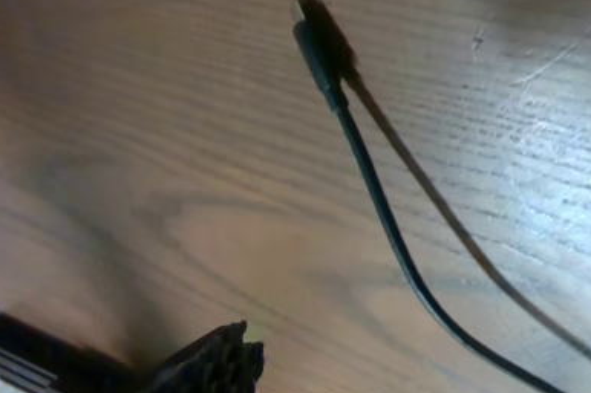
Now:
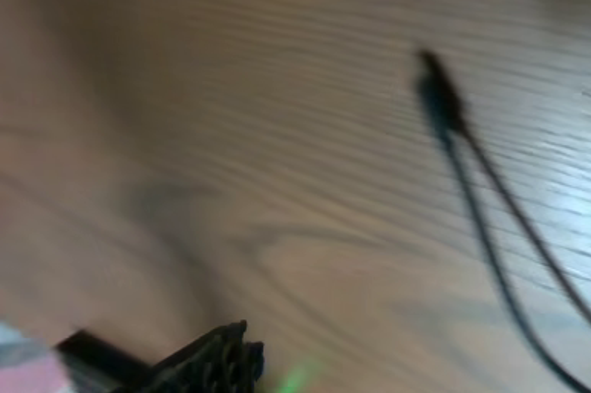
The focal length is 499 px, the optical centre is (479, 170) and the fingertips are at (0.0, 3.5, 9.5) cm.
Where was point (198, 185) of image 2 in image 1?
[94, 153]
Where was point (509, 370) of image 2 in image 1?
[423, 337]
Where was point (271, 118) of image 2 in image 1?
[159, 76]
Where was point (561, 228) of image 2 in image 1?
[463, 188]
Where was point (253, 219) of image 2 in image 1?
[156, 188]
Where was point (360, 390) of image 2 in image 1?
[283, 362]
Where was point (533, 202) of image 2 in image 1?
[432, 160]
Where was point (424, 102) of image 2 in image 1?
[306, 52]
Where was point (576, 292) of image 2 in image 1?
[482, 255]
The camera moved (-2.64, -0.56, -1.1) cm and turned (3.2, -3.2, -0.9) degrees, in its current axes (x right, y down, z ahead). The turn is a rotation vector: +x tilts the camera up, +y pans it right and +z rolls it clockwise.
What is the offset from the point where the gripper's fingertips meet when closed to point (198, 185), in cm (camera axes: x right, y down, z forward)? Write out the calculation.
Match in image 1: (94, 153)
Lens distortion: small
With the camera's turn undone = (94, 153) rotated by (-3.2, 3.2, 0.9) degrees = (137, 175)
Shift in x = 137 − 198 = -61 px
Pixels from centre = 137 − 479 = -342 px
Depth = (focal length × move right − pixels from centre × move ahead) / shift = (499 × (-2.64) − (-342) × (-1.1)) / (-61) = (-1317.36 − 376.2) / (-61) = -1693.56 / (-61) = 27.8 cm
Right of the camera ≈ -15.8 cm
Down from the camera ≈ 0.9 cm
Offset = (right, down, depth) − fingertips = (-15.8, 0.9, 27.8) − (0.0, 3.5, 9.5) = (-15.8, -2.6, 18.3) cm
Between the fingers? no
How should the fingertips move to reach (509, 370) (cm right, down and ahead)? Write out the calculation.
Match in image 1: (423, 337)
Lens distortion: small
With the camera's turn undone = (423, 337) rotated by (-3.2, 3.2, 0.9) degrees = (447, 367)
Shift in x = 447 − 509 = -62 px
Pixels from centre = 447 − 479 = -32 px
Depth = (focal length × move right − pixels from centre × move ahead) / shift = (499 × (-2.64) − (-32) × (-1.1)) / (-62) = (-1317.36 − 35.2) / (-62) = -1352.56 / (-62) = 21.8 cm
Right of the camera = (x − centre x) × depth / focal length = (509 − 479) × 21.8 / 499 = 1.3 cm
Down from the camera = (y − centre y) × depth / focal length = (370 − 170) × 21.8 / 499 = 8.7 cm
Offset = (right, down, depth) − fingertips = (1.3, 8.7, 21.8) − (0.0, 3.5, 9.5) = (1.3, 5.2, 12.3) cm
Between the fingers? no
